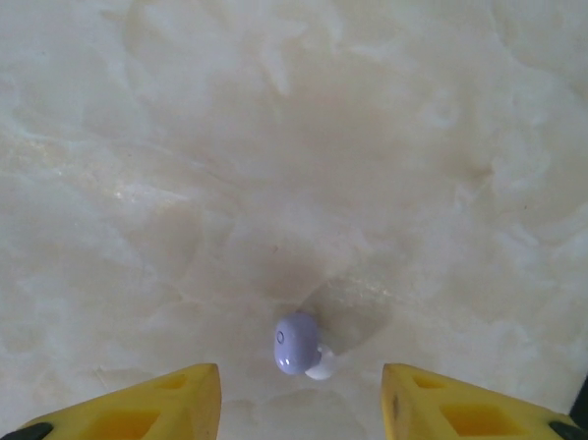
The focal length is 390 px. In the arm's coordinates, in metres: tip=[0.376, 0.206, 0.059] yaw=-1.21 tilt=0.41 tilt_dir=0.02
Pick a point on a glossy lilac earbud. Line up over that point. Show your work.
Glossy lilac earbud: pixel (297, 346)
Where the gripper would land: (284, 333)
Gap right in the image ≈ 0.005 m
Gap up in the image ≈ -0.004 m
Image right, in the arm's axes = (cos(yaw), sin(yaw)) = (cos(-1.21), sin(-1.21)) = (0.353, -0.936)
Image up, in the arm's axes = (-sin(yaw), cos(yaw)) = (0.936, 0.353)
Move = gap right × image right + gap up × image up = 0.005 × (0.353, -0.936) + (-0.004) × (0.936, 0.353) = (-0.002, -0.006) m
Goal = tip + move = (0.376, 0.206) + (-0.002, -0.006) = (0.374, 0.200) m
Length of the move = √((-0.002)² + (-0.006)²) = 0.006 m
Lined up before the move (within 0.02 m)? 0.006 < 0.02, so yes
